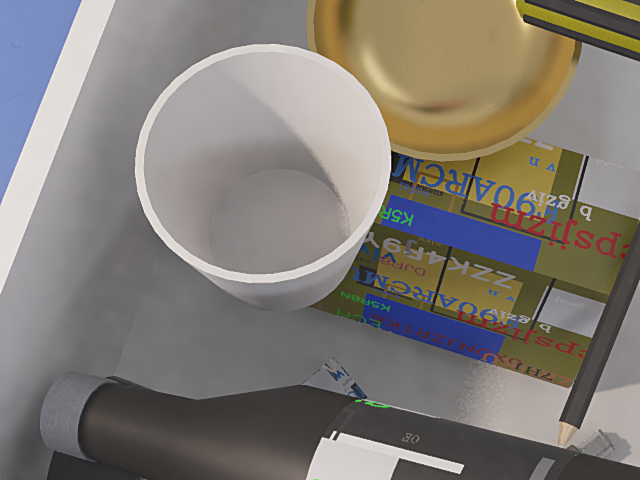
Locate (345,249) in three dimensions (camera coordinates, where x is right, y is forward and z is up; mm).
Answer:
(9, 480, -3)

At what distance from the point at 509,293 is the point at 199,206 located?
0.452ft

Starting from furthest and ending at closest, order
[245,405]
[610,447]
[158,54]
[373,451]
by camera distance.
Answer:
[610,447] > [158,54] > [245,405] > [373,451]

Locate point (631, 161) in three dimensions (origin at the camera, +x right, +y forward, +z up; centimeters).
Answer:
(15.5, 69.5, 3.9)

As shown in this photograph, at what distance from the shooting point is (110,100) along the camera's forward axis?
519mm

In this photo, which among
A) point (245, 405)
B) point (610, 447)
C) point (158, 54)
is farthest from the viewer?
point (610, 447)

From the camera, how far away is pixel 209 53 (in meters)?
0.662

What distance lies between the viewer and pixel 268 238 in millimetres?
569

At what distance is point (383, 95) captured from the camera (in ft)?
1.970

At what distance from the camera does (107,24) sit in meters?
0.486

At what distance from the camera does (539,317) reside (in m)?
0.601

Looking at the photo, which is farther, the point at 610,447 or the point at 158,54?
the point at 610,447

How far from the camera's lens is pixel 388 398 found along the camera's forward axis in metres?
0.667

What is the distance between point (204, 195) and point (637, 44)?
0.595 feet

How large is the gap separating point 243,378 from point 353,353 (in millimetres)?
54

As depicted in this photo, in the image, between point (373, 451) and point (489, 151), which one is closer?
point (373, 451)

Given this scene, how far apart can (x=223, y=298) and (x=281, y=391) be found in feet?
0.736

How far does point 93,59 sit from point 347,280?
0.622 feet

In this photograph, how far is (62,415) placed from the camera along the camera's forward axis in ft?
1.622

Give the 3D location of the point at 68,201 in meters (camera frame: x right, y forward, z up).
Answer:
(-0.091, 0.505, 0.014)

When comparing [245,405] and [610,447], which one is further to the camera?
[610,447]

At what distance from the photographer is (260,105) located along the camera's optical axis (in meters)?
0.536

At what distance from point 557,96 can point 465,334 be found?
12.2cm
